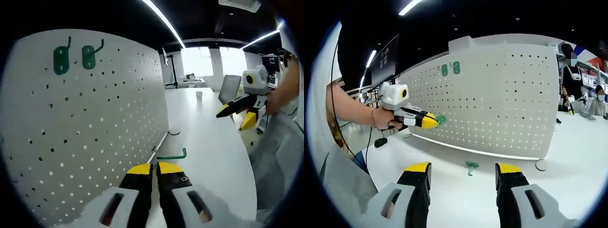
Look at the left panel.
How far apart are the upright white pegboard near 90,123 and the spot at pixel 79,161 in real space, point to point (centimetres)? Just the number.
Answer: 6.5
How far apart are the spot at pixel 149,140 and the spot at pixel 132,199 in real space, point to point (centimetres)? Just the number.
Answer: 27.0
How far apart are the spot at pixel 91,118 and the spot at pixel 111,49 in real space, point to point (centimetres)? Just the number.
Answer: 14.1
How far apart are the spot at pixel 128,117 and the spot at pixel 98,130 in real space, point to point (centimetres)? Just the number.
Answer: 8.5
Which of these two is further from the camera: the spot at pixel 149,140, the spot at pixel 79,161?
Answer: spot at pixel 149,140
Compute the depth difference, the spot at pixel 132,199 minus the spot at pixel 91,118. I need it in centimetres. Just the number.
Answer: -9.5
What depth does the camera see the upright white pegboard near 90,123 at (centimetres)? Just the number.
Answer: 13.7
